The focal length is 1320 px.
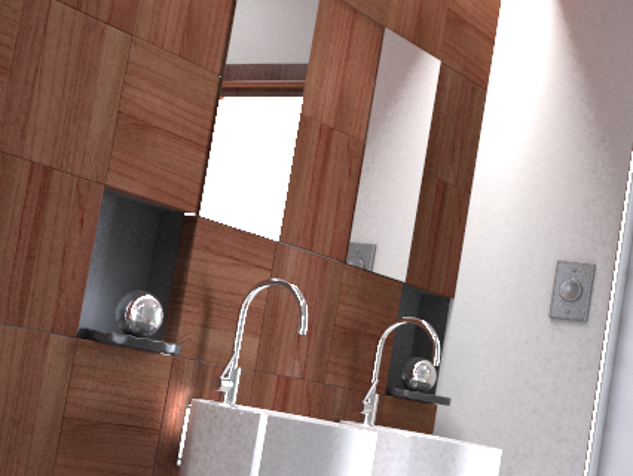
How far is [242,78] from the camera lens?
1337 mm

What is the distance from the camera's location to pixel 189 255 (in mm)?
1332

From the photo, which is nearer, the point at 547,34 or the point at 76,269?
the point at 547,34

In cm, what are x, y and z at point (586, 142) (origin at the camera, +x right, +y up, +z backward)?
(22, 8, -113)

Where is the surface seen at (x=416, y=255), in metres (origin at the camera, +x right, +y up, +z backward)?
(0.09, -0.02, -1.19)

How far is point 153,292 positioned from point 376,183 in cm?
27

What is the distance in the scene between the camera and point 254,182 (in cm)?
130

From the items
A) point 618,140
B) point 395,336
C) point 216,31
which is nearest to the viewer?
point 618,140

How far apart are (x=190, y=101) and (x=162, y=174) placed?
81 mm

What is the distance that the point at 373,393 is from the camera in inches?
46.8

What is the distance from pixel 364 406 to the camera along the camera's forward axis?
1.19 meters

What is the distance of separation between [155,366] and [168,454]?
3.6 inches

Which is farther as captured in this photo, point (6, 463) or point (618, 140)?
point (6, 463)

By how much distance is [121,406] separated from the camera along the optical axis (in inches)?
52.9

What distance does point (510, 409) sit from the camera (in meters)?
1.12

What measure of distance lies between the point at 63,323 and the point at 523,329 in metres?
0.53

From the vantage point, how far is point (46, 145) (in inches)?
58.0

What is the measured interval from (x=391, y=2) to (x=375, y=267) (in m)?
0.25

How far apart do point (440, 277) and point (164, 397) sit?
32 cm

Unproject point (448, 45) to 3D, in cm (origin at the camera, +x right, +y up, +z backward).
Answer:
(12, 17, -122)

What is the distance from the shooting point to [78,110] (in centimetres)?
146

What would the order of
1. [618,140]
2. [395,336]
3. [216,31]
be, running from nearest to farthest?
1. [618,140]
2. [395,336]
3. [216,31]

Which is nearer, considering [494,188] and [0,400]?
[494,188]
